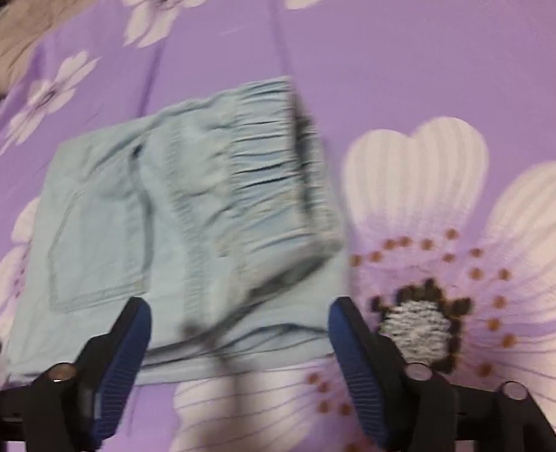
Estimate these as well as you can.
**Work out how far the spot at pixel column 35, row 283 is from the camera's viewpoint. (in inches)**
Approximately 8.1 in.

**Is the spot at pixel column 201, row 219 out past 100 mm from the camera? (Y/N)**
Y

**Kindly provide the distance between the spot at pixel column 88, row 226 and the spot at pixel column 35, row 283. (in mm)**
They're about 67 mm apart.

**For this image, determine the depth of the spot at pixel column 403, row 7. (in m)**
It's roughly 0.286 m from the lens.

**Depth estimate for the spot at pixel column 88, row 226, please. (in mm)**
Roughly 201 mm.

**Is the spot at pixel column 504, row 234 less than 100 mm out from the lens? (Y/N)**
N

